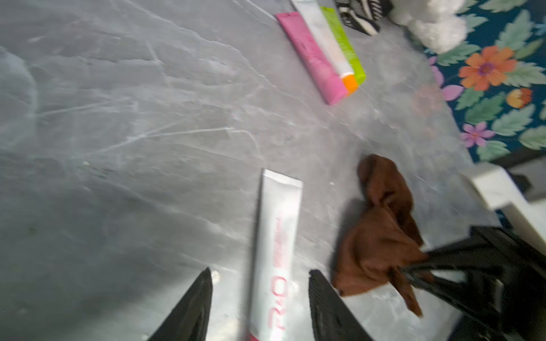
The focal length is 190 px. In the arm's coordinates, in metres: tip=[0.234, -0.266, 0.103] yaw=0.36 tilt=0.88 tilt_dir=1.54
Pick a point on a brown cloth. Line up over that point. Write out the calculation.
Brown cloth: at (380, 245)
Where the gripper would land: (223, 261)
Error right in the image ≈ 0.162 m
Error up in the image ≈ 0.012 m
Image right, in the arm's axes = (cos(yaw), sin(yaw)) = (cos(0.36), sin(0.36)) = (0.936, 0.352)
Image up, in the arm's axes = (-sin(yaw), cos(yaw)) = (-0.352, 0.936)
Move = error right × image right + error up × image up = 0.162 × (0.936, 0.352) + 0.012 × (-0.352, 0.936) = (0.147, 0.068) m
Goal = tip + move = (0.234, -0.266) + (0.147, 0.068) = (0.381, -0.198) m
Length of the move = √(0.147² + 0.068²) = 0.162 m
Lined up before moving (within 0.02 m)? 0.162 ≥ 0.02, so no
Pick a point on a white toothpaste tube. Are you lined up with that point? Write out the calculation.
White toothpaste tube: at (281, 188)
Where the gripper would land: (223, 261)
Error right in the image ≈ 0.061 m
Error up in the image ≈ 0.069 m
Image right, in the arm's axes = (cos(yaw), sin(yaw)) = (cos(0.36), sin(0.36)) = (0.936, 0.352)
Image up, in the arm's axes = (-sin(yaw), cos(yaw)) = (-0.352, 0.936)
Move = error right × image right + error up × image up = 0.061 × (0.936, 0.352) + 0.069 × (-0.352, 0.936) = (0.033, 0.086) m
Goal = tip + move = (0.234, -0.266) + (0.033, 0.086) = (0.267, -0.180) m
Length of the move = √(0.033² + 0.086²) = 0.092 m
Lined up (within 0.02 m)? 0.092 ≥ 0.02, so no
